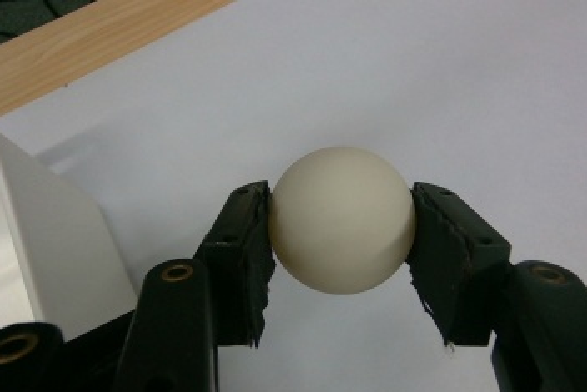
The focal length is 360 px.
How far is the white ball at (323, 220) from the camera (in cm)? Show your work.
Physical size: about 3.8 cm
Endpoints: (269, 220), (414, 220)
Apparent size = 414 - 269 = 145 px
Depth = focal length * physical size / apparent size = 360 * 3.8 / 145 = 9.4 cm
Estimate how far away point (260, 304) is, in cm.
8.6
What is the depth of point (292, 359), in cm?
19.6
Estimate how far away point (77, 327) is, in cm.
13.1
